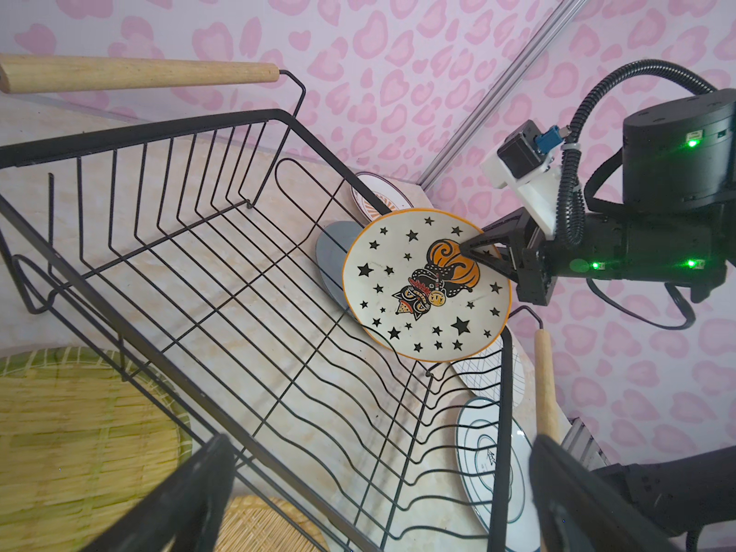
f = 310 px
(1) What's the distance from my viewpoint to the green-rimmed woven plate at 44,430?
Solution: The camera is 24 centimeters from the green-rimmed woven plate at 44,430.
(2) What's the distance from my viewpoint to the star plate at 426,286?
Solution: The camera is 41 centimeters from the star plate at 426,286.
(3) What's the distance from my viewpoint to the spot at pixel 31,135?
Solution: The camera is 37 centimeters from the spot at pixel 31,135.
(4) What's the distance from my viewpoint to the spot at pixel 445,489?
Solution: The camera is 42 centimeters from the spot at pixel 445,489.
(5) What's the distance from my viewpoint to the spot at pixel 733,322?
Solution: The camera is 54 centimeters from the spot at pixel 733,322.
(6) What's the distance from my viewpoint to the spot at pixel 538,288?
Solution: The camera is 28 centimeters from the spot at pixel 538,288.
